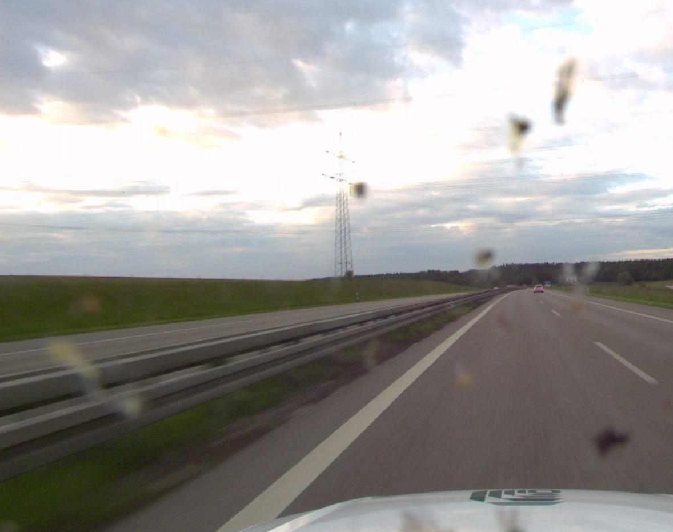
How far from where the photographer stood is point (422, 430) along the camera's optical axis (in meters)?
5.78

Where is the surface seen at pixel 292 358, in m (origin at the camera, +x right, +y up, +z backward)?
(-0.53, -1.28, -8.28)

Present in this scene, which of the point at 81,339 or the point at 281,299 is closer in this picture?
the point at 81,339

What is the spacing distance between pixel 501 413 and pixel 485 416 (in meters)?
0.23

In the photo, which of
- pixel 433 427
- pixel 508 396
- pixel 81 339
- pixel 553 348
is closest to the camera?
pixel 433 427

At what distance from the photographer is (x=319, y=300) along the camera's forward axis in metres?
60.0

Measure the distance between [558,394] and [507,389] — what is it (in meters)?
0.76

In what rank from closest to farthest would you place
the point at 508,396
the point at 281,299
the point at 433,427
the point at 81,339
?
the point at 433,427
the point at 508,396
the point at 81,339
the point at 281,299

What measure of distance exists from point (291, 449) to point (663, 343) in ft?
33.2

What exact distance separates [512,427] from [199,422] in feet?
11.0

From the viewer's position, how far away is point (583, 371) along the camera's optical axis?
28.2 feet

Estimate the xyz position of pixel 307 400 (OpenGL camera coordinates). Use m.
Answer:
(-0.31, -1.77, -7.77)

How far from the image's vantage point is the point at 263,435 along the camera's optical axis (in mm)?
6133

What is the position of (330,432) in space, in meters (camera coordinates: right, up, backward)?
(-0.02, -1.68, -5.89)

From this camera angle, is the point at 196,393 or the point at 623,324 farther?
the point at 623,324

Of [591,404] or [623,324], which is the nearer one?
[591,404]

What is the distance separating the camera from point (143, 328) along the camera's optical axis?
97.8 ft

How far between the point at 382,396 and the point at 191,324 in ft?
83.3

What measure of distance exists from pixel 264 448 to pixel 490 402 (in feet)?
9.03

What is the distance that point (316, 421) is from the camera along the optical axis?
6.49 m

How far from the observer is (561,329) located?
16598 millimetres

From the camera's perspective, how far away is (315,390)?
8.44 m

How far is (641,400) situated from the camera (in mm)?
6184
